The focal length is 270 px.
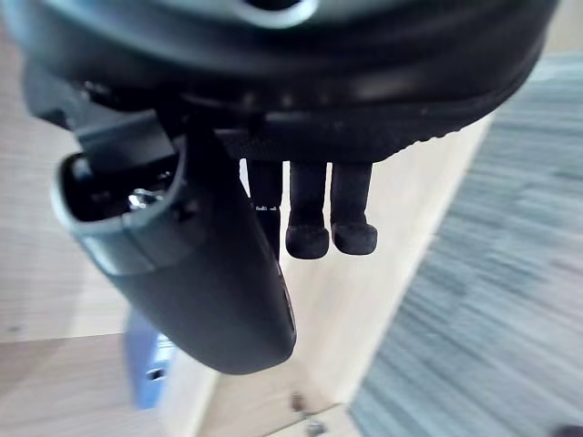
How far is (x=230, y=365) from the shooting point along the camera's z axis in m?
0.082

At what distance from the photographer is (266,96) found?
54mm

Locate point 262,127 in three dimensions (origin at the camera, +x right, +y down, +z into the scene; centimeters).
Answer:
(-0.8, -2.2, 6.7)

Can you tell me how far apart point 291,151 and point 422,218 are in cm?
63.1

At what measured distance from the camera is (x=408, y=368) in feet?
2.025

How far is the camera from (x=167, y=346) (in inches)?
18.50

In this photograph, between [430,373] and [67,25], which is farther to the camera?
[430,373]

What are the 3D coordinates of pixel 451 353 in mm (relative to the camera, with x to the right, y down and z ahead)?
(326, 282, 577)

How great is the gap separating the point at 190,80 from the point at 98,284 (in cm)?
71.0

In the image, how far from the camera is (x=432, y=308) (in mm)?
611

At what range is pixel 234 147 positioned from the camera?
0.079 meters

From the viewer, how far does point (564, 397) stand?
44.8 centimetres

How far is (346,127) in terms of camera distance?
0.215ft

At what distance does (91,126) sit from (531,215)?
0.676m

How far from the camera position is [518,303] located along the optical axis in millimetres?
517

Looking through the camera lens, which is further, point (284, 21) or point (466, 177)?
point (466, 177)

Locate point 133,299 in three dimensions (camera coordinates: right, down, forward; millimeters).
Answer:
(-35, 18, 60)

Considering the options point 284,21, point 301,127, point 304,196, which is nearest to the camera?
point 284,21

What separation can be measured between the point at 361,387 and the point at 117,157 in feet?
2.566

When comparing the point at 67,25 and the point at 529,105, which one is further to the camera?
the point at 529,105

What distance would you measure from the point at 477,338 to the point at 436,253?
183 millimetres

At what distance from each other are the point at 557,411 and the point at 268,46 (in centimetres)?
70.4

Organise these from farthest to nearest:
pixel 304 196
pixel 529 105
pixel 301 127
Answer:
pixel 529 105 → pixel 304 196 → pixel 301 127
